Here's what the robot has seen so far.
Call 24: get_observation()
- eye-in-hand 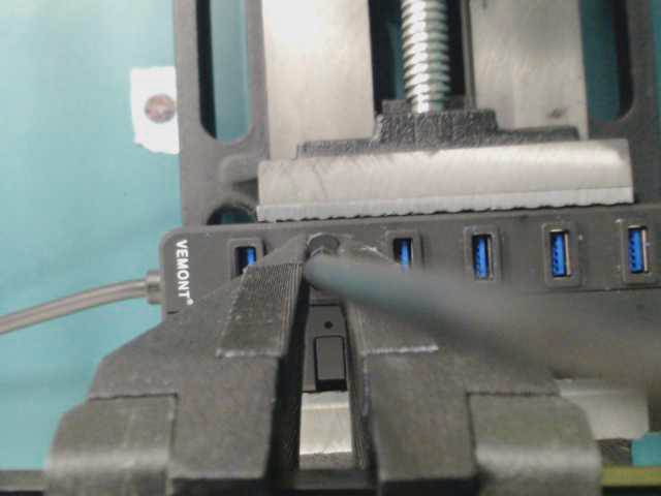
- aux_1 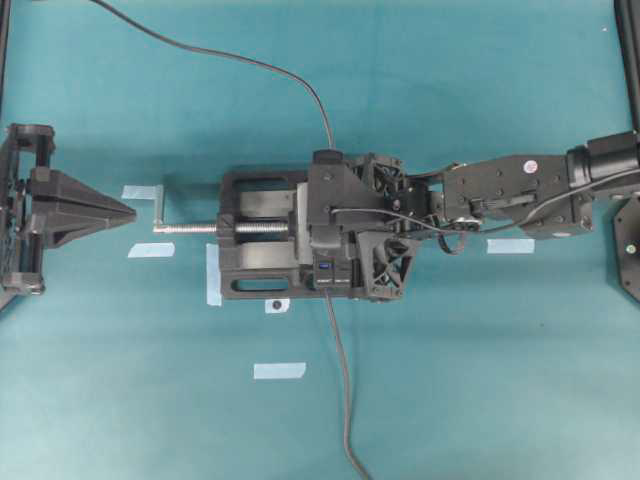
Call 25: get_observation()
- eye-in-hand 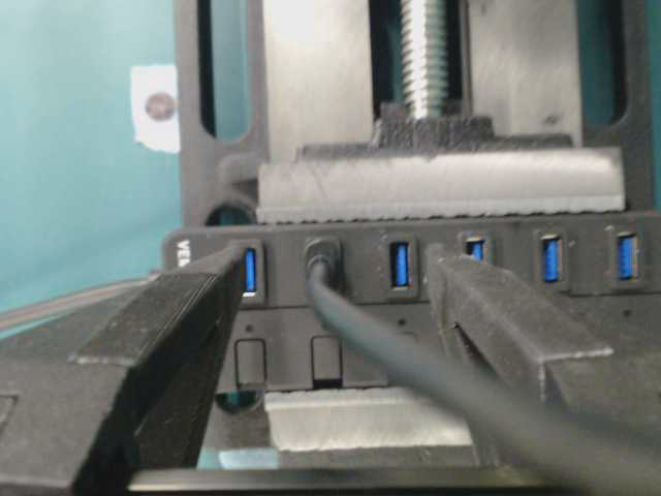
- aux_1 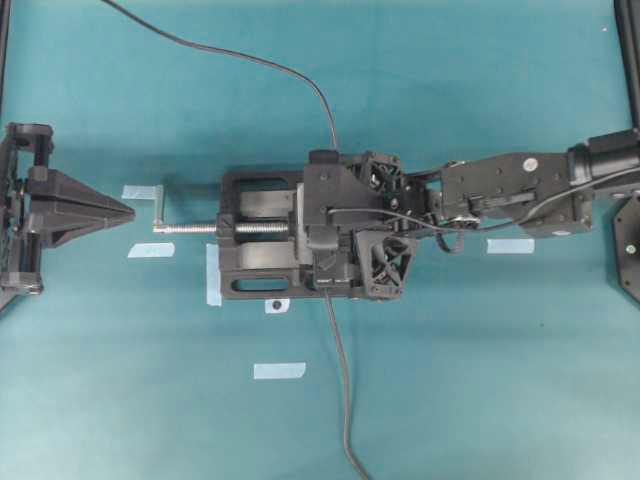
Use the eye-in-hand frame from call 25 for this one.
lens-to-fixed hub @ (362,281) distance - 18.2 cm.
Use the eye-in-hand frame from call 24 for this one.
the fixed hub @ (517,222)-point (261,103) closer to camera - The fixed hub @ (517,222).
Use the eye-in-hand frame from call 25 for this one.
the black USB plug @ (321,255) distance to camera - 17.9 cm.
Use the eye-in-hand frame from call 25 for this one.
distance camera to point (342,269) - 18.2 cm.
